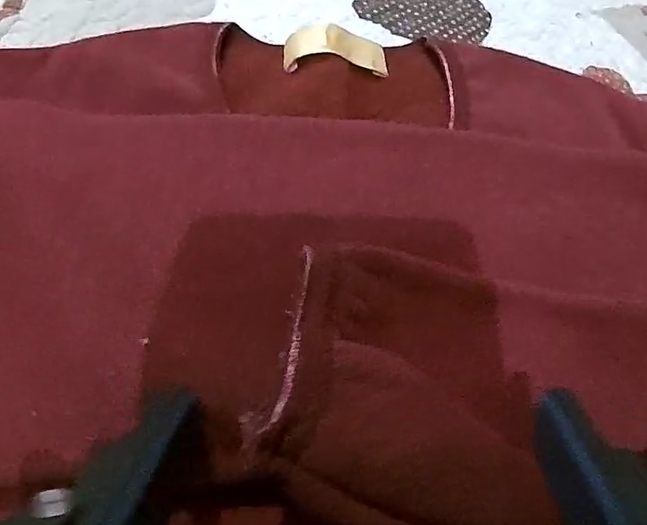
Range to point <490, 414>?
5.2 in

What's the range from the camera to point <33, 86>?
7.4 in

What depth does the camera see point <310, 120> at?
7.4 in

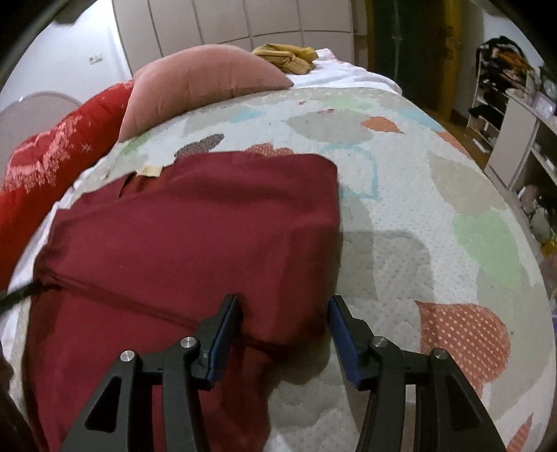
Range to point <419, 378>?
2.3 in

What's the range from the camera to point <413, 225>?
5.7 in

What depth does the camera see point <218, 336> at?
3.1 in

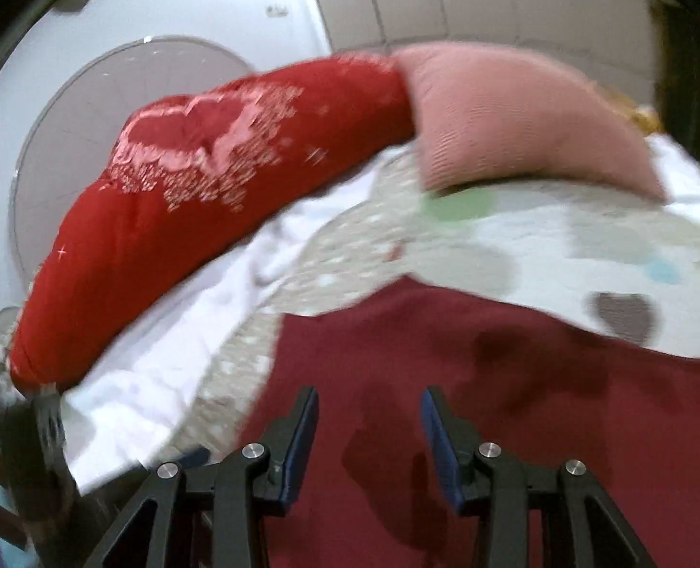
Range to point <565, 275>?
8.3 in

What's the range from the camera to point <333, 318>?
7.9 in

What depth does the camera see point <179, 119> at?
14.0 in

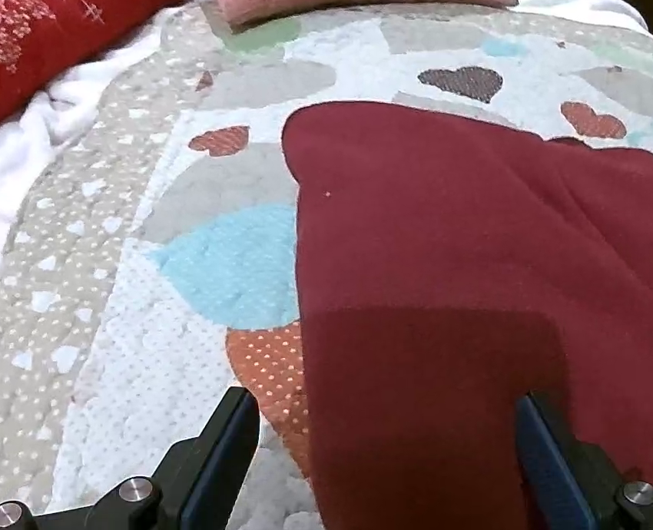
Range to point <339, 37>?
17.4 in

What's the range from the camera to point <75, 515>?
2.8 in

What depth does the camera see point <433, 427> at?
4.6 in

